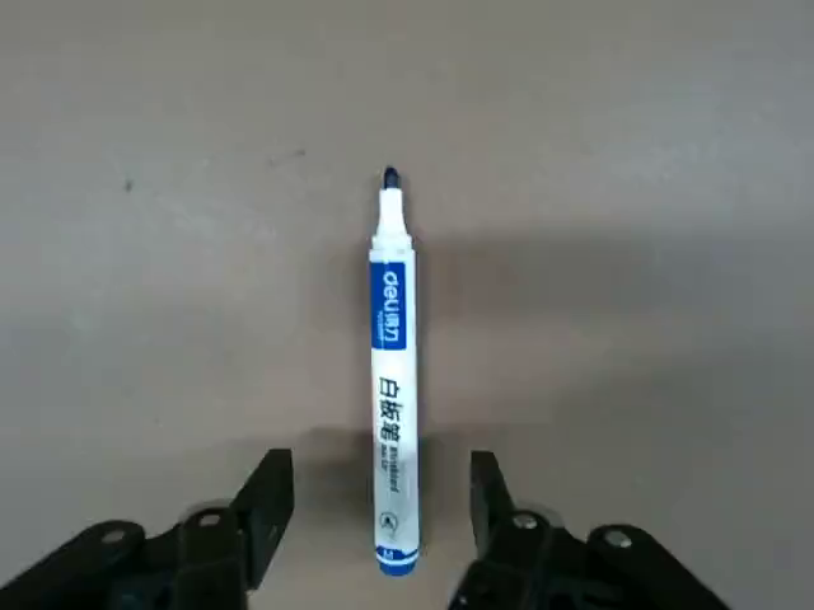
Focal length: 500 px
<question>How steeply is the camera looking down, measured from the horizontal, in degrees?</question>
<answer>85 deg</answer>
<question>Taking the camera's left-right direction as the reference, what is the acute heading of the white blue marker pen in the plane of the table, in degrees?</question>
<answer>89 deg</answer>
